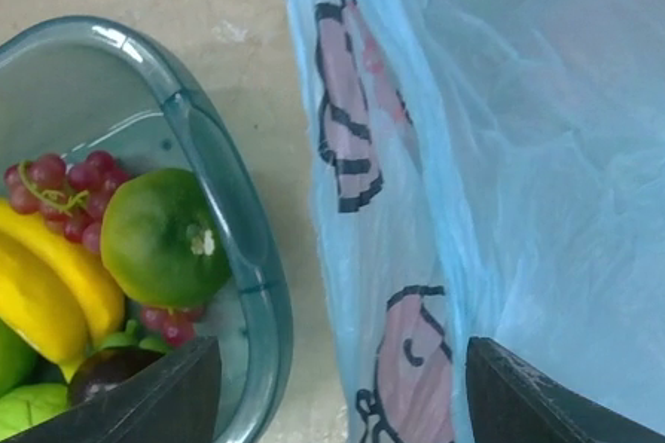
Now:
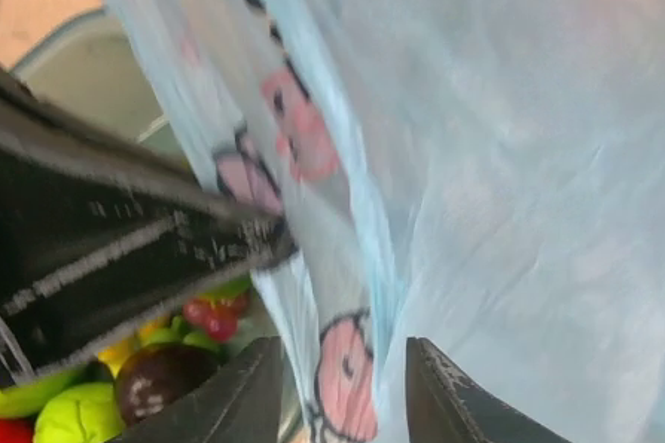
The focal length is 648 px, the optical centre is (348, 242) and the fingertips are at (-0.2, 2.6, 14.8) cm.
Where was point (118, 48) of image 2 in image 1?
[83, 55]
